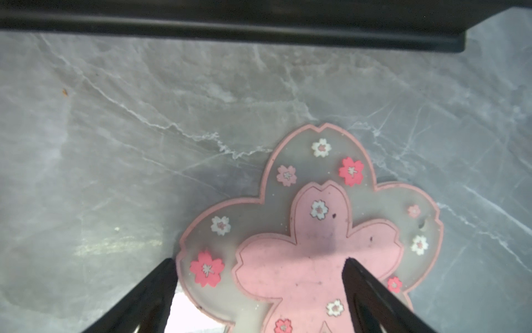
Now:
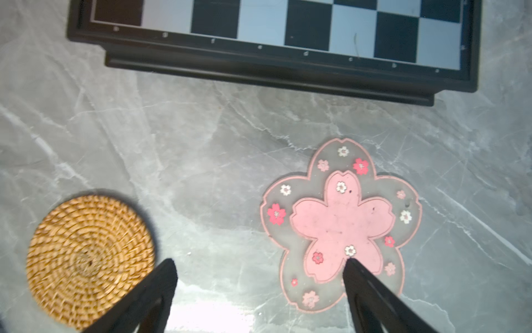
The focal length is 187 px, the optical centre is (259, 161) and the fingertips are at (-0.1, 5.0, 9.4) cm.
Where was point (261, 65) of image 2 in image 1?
out of view
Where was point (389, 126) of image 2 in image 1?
[394, 94]
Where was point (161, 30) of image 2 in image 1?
out of view
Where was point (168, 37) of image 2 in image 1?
out of view
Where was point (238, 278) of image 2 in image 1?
out of view
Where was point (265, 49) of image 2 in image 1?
out of view
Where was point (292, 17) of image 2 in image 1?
out of view
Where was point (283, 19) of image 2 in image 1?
out of view
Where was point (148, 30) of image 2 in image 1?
out of view
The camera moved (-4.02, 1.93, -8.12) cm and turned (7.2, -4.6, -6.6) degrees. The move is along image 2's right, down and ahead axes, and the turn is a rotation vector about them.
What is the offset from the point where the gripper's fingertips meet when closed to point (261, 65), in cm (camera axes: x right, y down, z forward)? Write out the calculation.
Same point in image 1: out of view, so can't triangulate
Depth ≈ 14.8 cm
Right of the camera ≈ 0.2 cm
Down from the camera ≈ -7.1 cm
From the fingertips = (right, down, depth) - fingertips = (0.2, -7.1, 14.8) - (-0.1, 5.0, 9.4) = (0.3, -12.1, 5.4) cm
Between the fingers? no
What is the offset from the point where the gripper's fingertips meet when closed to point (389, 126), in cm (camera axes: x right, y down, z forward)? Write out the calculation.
Same point in image 1: (394, 94)
Lens distortion: small
Without the rotation = (394, 94) rotated by (-7.2, 4.6, 6.6) degrees = (419, 133)
Shift in x = 419 - 389 = 30 px
Pixels from centre = 419 - 259 = 160 px
Depth = (focal length * move right - pixels from centre * move ahead) / shift = (187 * (-4.02) - 160 * (-8.12)) / 30 = (-751.74 - (-1299.2)) / 30 = 547.46 / 30 = 18.2 cm
Right of the camera ≈ 12.7 cm
Down from the camera ≈ -3.2 cm
From the fingertips = (right, down, depth) - fingertips = (12.7, -3.2, 18.2) - (-0.1, 5.0, 9.4) = (12.8, -8.2, 8.8) cm
Between the fingers? no
